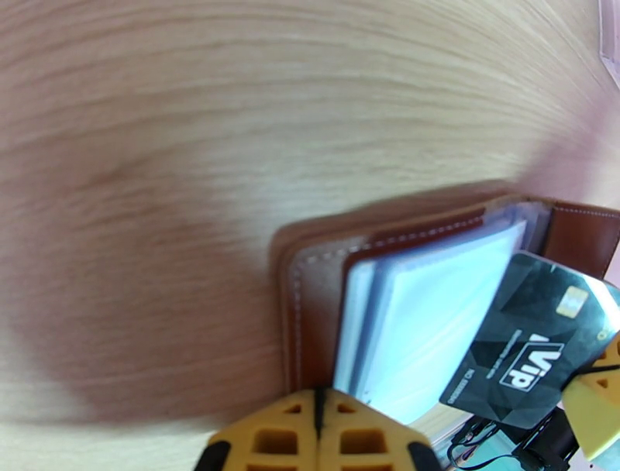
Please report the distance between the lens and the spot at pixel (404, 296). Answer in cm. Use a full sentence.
From where the picture was taken, the spot at pixel (404, 296) is about 6.8 centimetres away.
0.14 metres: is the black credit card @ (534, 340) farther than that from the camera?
nope
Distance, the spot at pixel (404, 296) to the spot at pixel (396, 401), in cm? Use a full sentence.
From the spot at pixel (404, 296) to the spot at pixel (396, 401) it is 5.6 centimetres.
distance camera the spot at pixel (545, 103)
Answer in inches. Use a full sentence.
The estimated depth of the spot at pixel (545, 103) from the camera is 3.2 inches.
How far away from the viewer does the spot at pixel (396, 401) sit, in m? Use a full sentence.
The spot at pixel (396, 401) is at a depth of 0.102 metres.
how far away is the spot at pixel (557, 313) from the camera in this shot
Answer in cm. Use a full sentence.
Along the camera's viewing axis, the spot at pixel (557, 313) is 8.4 centimetres out.
